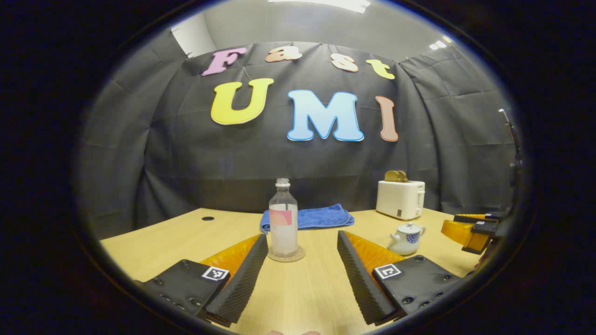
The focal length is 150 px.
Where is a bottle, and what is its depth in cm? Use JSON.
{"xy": [282, 203], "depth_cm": 30.7}
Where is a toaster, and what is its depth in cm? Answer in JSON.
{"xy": [400, 196], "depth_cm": 49.0}
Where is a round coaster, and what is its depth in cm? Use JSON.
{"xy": [301, 254], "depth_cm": 31.6}
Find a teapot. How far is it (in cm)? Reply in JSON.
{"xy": [404, 243], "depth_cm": 23.3}
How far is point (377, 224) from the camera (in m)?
0.472
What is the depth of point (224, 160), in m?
0.640
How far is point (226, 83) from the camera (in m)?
0.649
